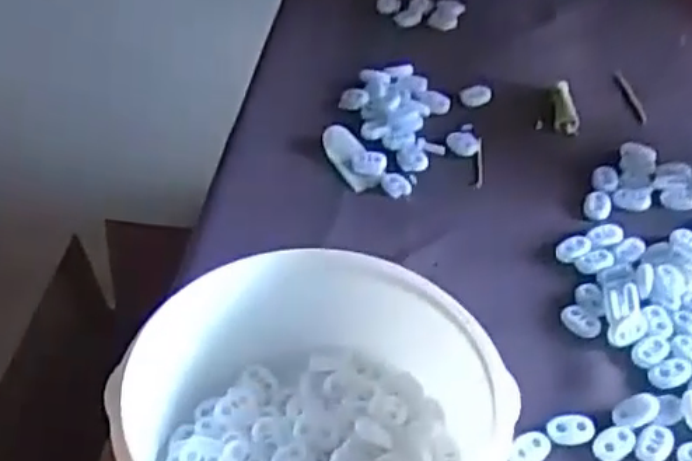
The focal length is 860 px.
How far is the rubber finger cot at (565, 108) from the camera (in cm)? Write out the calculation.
Edge pixels: (563, 80), (567, 136)
True span ≈ 4.0 cm
Span in pixels = √((567 − 563)² + (136 − 80)²) = 56 px
Distance from the camera = focal length × true span ÷ span in pixels = 860 × 4.0 ÷ 56 = 61.4 cm
